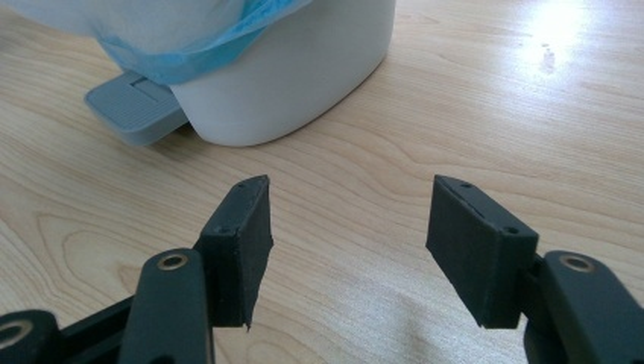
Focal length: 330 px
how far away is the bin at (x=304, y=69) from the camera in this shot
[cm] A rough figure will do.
17 cm.
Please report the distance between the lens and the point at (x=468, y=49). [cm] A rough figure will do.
Roughly 24 cm.
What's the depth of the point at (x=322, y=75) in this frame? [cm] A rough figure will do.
Around 19 cm.
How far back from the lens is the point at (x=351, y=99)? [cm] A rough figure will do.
Close to 22 cm.
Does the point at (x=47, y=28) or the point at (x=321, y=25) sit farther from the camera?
The point at (x=47, y=28) lies farther out.
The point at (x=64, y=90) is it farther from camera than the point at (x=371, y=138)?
yes
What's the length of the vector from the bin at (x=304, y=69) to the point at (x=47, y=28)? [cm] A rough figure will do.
Looks like 35 cm.
